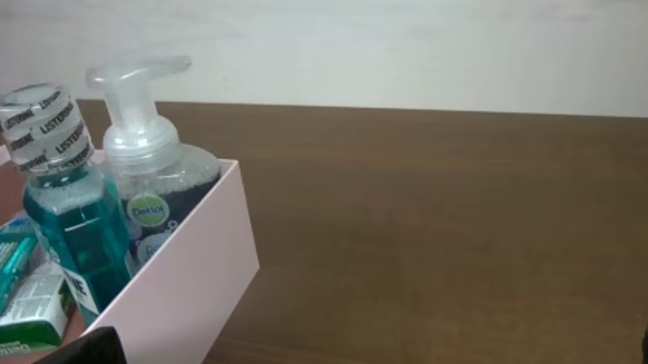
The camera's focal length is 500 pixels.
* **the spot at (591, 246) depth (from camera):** 36.8 cm.
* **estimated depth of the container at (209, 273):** 31.6 cm.
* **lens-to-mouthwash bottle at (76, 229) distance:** 22.9 cm.
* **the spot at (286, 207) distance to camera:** 44.9 cm.
